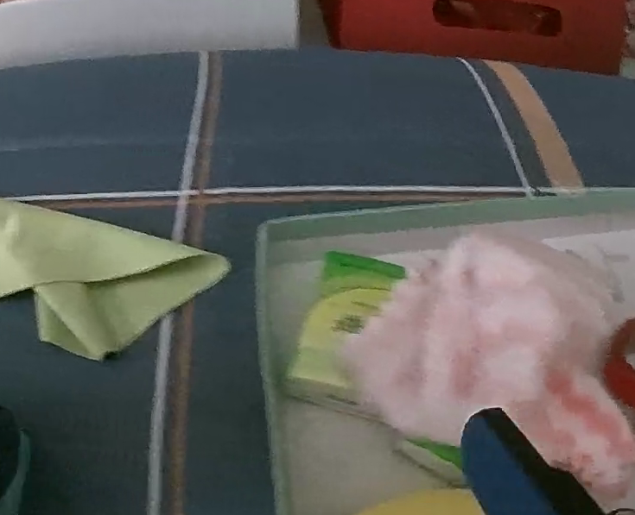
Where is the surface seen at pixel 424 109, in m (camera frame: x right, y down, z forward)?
(0.073, -0.097, 0.340)

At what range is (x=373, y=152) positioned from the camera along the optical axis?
1.015 feet

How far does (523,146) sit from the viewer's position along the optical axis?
0.33 meters

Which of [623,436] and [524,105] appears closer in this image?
[623,436]

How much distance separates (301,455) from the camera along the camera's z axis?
0.656 ft

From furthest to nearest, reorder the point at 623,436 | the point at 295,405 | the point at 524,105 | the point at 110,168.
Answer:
the point at 524,105 > the point at 110,168 > the point at 295,405 > the point at 623,436

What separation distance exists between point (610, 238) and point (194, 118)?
26.3cm

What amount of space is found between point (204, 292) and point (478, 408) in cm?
13.8

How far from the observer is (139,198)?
0.899ft

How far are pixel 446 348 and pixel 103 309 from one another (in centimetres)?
15.2

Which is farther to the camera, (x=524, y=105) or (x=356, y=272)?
(x=524, y=105)

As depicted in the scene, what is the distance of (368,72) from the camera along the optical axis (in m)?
0.36

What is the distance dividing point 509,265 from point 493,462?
82 millimetres

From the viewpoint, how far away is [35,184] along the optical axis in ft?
0.90

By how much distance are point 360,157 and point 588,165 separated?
0.523 feet

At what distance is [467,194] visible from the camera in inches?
11.63

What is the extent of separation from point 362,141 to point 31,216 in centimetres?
19.4

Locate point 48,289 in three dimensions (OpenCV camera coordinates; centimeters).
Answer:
(-12.4, 1.5, 22.5)

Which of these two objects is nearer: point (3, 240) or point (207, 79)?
point (3, 240)

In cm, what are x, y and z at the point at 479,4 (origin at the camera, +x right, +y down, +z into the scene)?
(16.3, -23.9, 45.5)

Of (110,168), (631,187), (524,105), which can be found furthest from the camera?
(524,105)

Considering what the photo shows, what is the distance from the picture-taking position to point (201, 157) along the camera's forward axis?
297 millimetres

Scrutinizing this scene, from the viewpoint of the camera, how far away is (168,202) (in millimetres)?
275
